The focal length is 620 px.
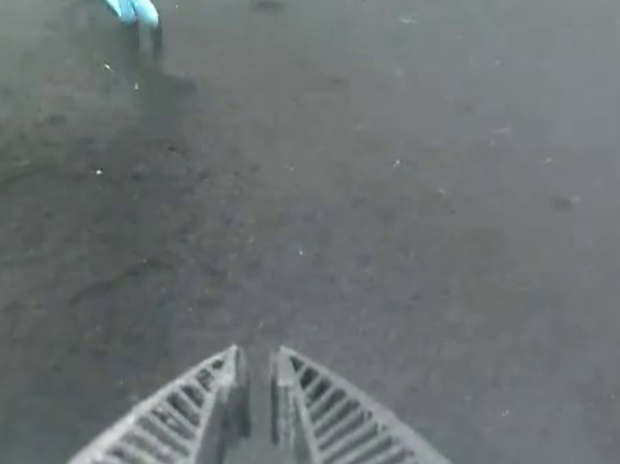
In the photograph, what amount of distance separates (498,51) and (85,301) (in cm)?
22.9

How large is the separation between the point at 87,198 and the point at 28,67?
7.6cm

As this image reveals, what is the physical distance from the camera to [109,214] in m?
0.23

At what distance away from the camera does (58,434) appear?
183mm

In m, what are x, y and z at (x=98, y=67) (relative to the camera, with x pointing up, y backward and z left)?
(0.070, -0.271, 0.091)

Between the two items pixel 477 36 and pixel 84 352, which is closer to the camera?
pixel 84 352

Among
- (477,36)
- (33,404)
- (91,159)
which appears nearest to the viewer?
(33,404)

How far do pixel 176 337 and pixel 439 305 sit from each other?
0.09 m

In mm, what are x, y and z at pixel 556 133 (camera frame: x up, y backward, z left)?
(44, -288, -111)

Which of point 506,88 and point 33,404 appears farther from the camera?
point 506,88

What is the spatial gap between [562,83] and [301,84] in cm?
12.9

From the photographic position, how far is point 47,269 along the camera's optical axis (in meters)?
0.21

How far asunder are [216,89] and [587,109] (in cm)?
17.3

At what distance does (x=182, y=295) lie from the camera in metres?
0.21

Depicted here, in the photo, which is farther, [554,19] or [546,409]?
[554,19]

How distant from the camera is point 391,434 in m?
0.10

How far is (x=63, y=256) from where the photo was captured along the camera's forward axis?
216mm

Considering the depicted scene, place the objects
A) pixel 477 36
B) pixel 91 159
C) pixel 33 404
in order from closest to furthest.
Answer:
pixel 33 404, pixel 91 159, pixel 477 36

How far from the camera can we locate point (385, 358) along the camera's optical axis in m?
0.21

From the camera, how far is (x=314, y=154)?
0.26m

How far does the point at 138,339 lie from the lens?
0.20m

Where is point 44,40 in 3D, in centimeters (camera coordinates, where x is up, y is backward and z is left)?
(8.4, -27.6, 11.6)

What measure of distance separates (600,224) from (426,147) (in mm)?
78
